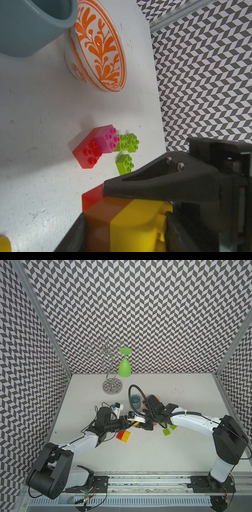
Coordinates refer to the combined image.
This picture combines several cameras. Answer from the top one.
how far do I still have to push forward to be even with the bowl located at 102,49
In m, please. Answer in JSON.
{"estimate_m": 0.222}
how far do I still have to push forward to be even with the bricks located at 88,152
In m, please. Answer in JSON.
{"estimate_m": 0.110}
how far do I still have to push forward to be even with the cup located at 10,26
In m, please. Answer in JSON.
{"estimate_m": 0.072}
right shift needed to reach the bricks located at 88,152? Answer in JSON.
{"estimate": false}
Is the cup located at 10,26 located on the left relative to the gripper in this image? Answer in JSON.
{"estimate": true}
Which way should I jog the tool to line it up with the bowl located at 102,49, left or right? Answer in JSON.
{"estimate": "left"}
